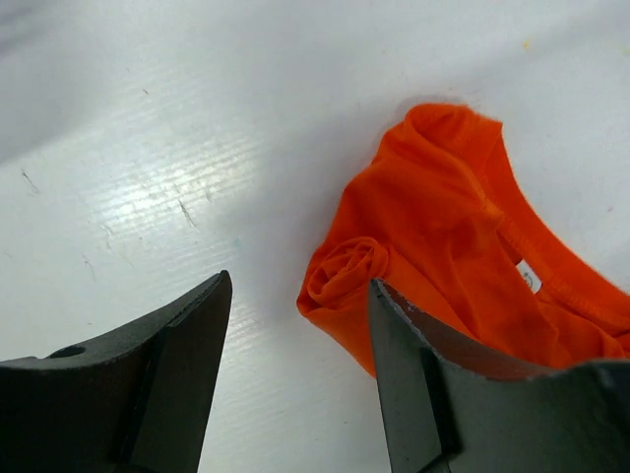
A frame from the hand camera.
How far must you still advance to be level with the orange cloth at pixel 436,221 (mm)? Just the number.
68

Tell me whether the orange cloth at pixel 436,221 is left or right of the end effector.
right

